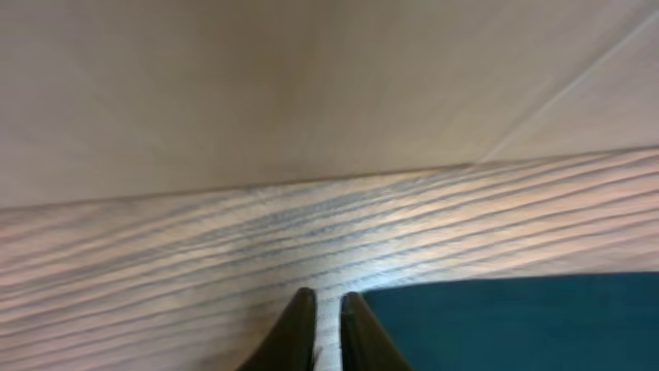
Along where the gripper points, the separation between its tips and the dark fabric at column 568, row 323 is 0.042 metres.
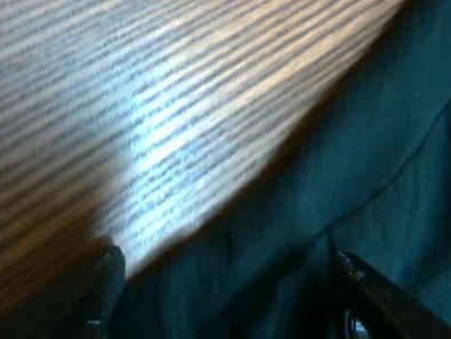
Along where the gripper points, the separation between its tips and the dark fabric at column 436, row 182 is 0.043 metres.
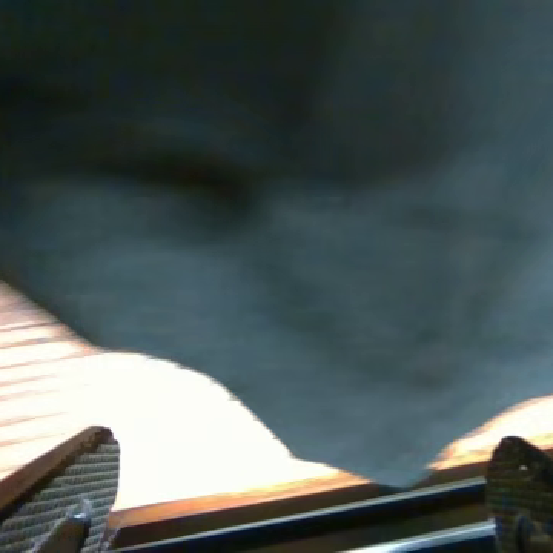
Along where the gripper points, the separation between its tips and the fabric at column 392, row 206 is 0.016 metres.
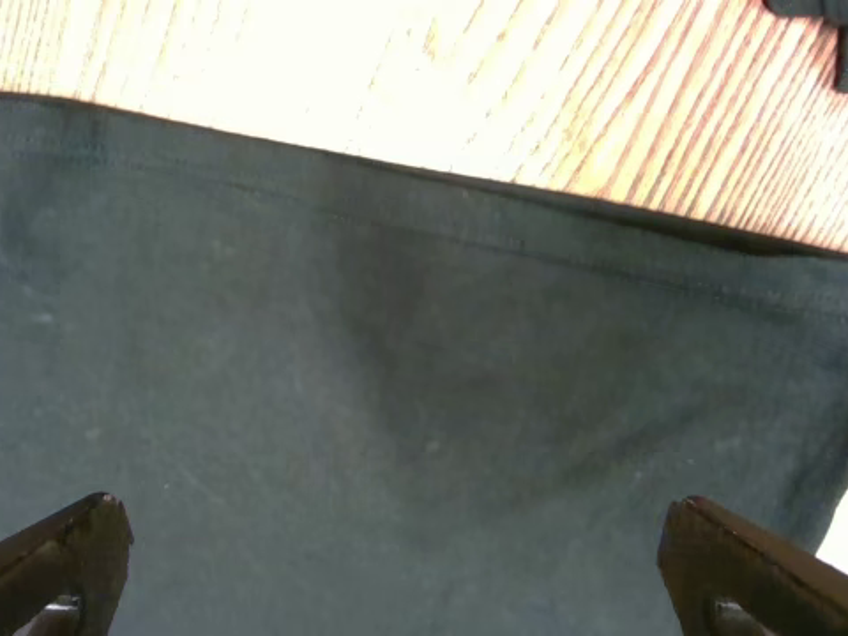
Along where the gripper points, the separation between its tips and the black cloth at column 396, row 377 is 0.107 metres.
